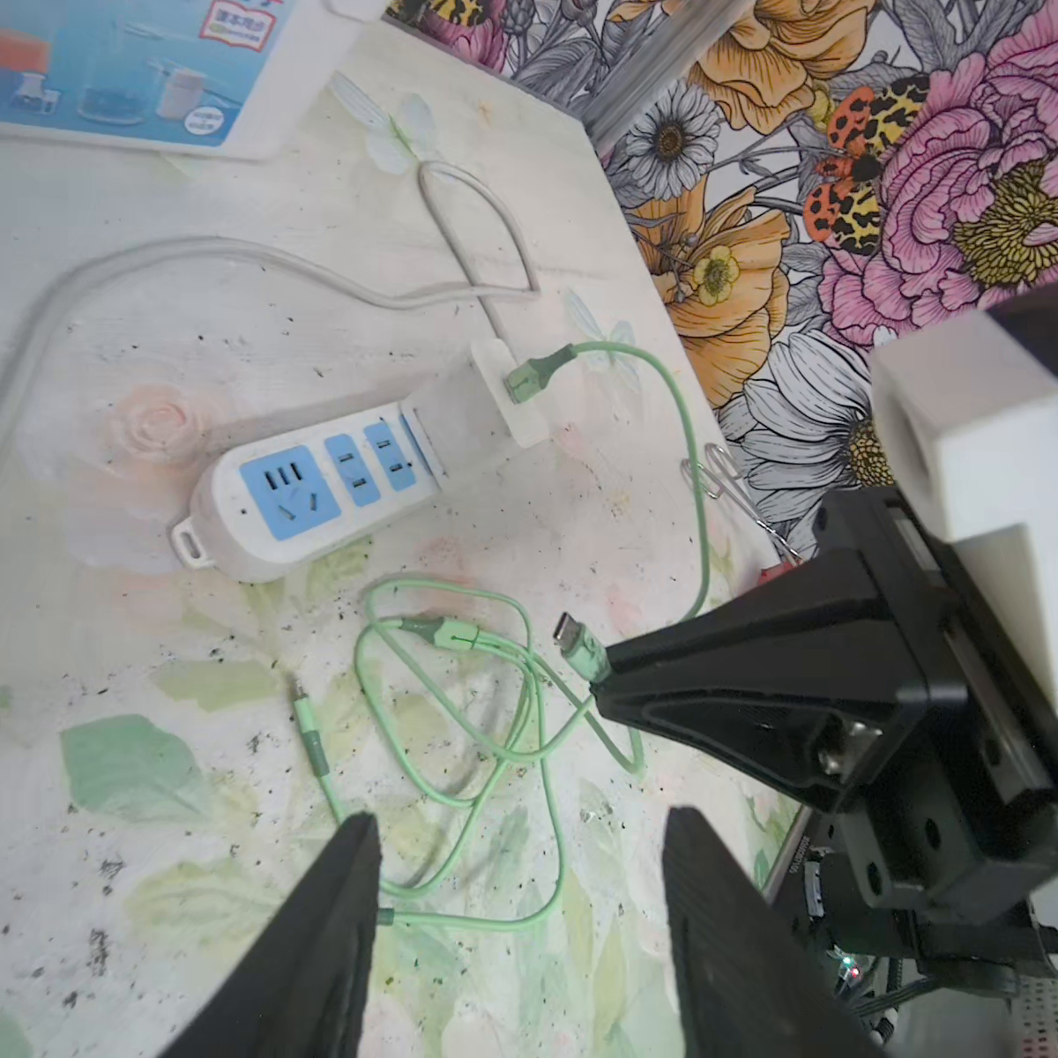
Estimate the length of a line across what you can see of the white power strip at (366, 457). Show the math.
Real span ≈ 15.4 cm
Edge pixels: (176, 553), (503, 389)
Span in pixels = √((503 − 176)² + (553 − 389)²) = 366 px
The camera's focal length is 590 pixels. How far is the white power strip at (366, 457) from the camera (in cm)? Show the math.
Distance from the camera = focal length × real span ÷ span in pixels = 590 × 15.4 ÷ 366 = 24.8 cm
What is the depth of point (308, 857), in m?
0.23
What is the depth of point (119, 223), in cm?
26.9
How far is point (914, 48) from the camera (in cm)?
58.9
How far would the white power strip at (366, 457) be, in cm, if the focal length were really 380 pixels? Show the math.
Distance from the camera = focal length × real span ÷ span in pixels = 380 × 15.4 ÷ 366 = 16.0 cm
